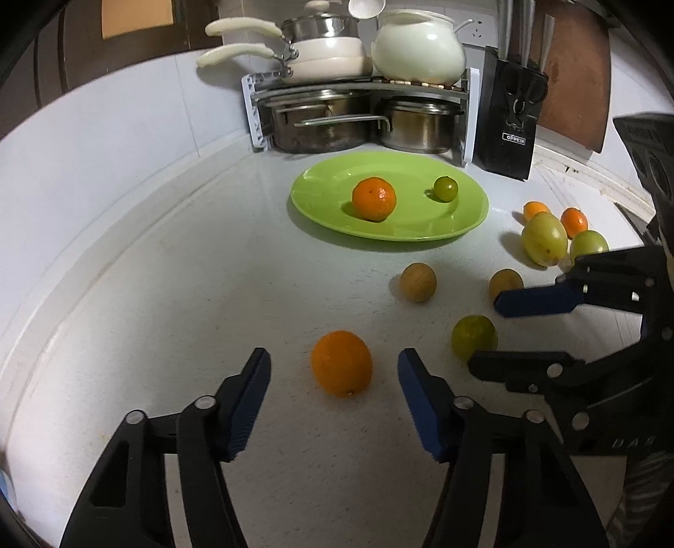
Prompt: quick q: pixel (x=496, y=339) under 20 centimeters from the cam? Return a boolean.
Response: true

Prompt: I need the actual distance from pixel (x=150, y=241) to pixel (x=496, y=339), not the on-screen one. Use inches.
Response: about 14.6 inches

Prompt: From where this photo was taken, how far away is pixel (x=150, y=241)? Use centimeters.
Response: about 27.1 centimeters

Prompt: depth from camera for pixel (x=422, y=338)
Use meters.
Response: about 0.155 meters

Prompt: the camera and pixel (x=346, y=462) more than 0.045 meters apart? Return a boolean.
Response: true

